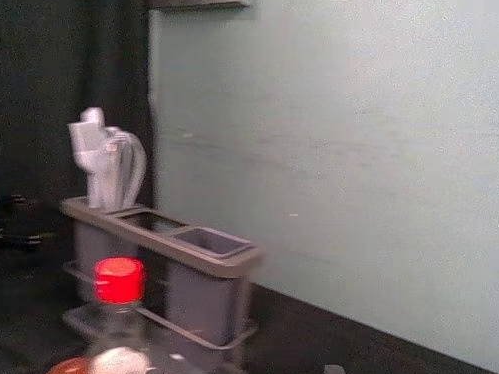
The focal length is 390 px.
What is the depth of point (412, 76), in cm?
70.4
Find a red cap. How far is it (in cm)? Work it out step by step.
Pixel: (120, 277)
Endpoints: (95, 280), (143, 280)
Apparent size = 143 - 95 = 48 px
Actual size ≈ 3.2 cm
Distance from the camera = focal length · actual size / apparent size = 390 · 3.2 / 48 = 26.0 cm
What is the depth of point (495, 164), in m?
0.666
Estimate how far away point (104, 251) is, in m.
0.424
